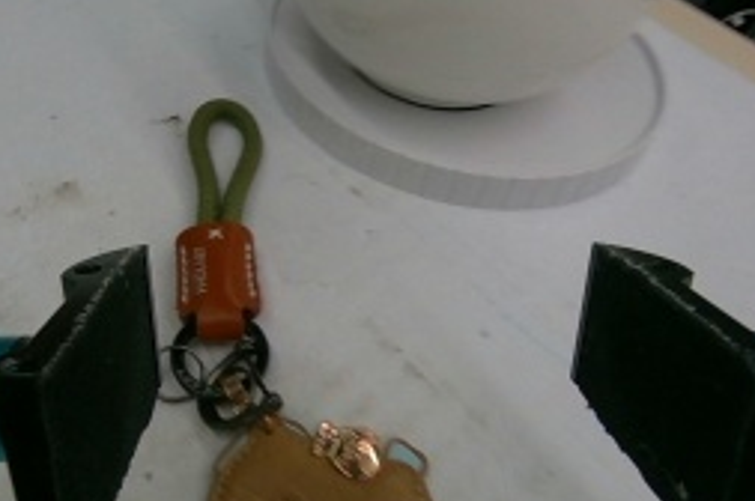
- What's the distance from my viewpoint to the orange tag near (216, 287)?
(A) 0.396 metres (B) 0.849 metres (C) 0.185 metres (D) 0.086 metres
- C
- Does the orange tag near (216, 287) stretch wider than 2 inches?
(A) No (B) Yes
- A
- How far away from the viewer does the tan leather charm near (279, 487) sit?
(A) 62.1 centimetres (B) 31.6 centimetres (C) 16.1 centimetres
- C
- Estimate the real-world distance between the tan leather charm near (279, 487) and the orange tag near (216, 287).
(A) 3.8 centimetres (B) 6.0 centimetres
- B
